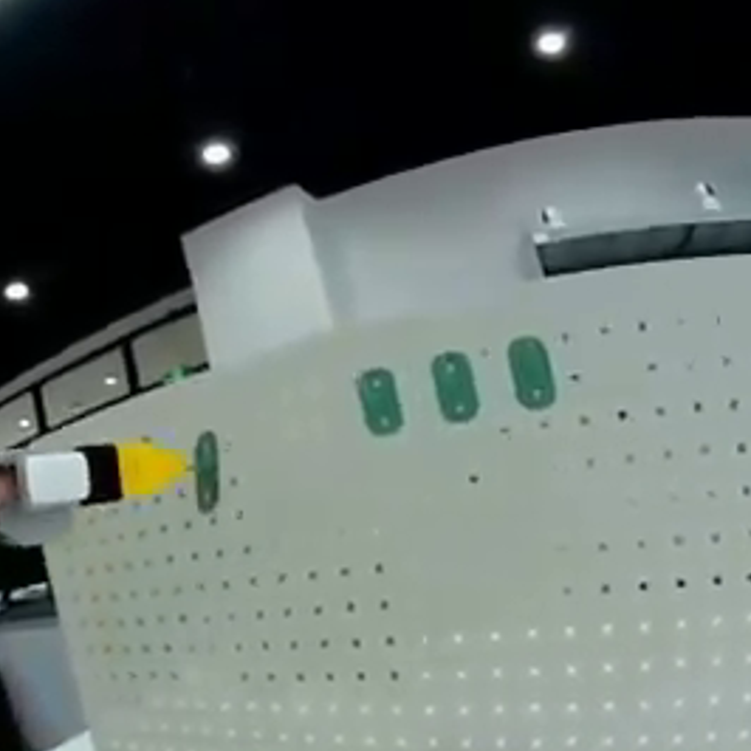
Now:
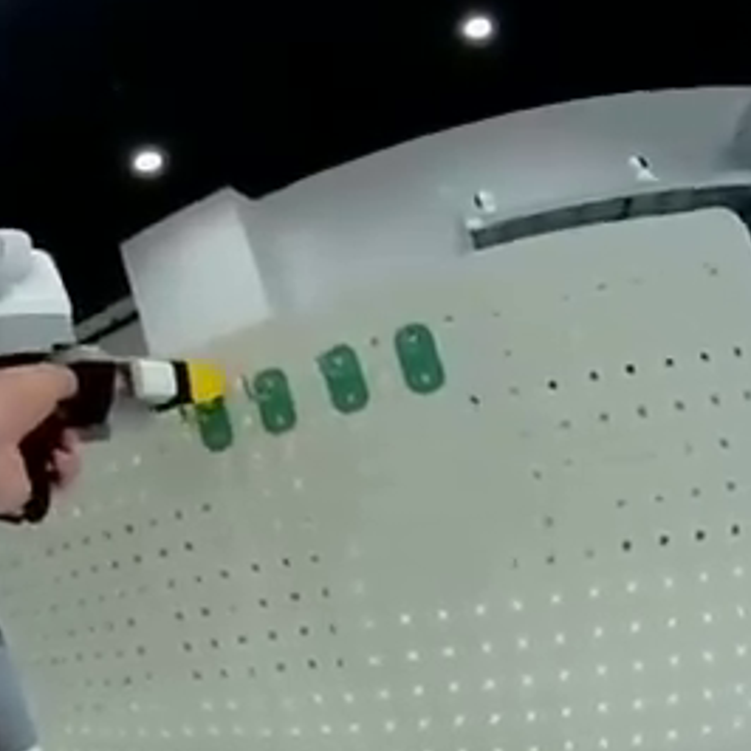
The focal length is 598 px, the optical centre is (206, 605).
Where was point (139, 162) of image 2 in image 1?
[208, 154]
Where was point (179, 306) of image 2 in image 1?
[236, 303]
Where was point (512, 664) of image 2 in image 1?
[558, 691]
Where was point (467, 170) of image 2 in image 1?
[535, 184]
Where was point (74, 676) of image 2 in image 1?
[122, 666]
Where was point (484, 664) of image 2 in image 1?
[530, 688]
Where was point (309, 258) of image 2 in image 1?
[373, 263]
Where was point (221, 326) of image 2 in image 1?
[280, 325]
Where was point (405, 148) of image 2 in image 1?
[471, 159]
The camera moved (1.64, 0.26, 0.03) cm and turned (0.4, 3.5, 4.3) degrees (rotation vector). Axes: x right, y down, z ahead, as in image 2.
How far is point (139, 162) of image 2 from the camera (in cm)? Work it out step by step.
Match in image 1: (208, 154)
Lens distortion: too large to triangulate
Estimated depth ≈ 219.9 cm
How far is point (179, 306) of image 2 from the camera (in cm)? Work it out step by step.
Match in image 1: (236, 303)
Lens distortion: too large to triangulate
Estimated depth ≈ 272.4 cm
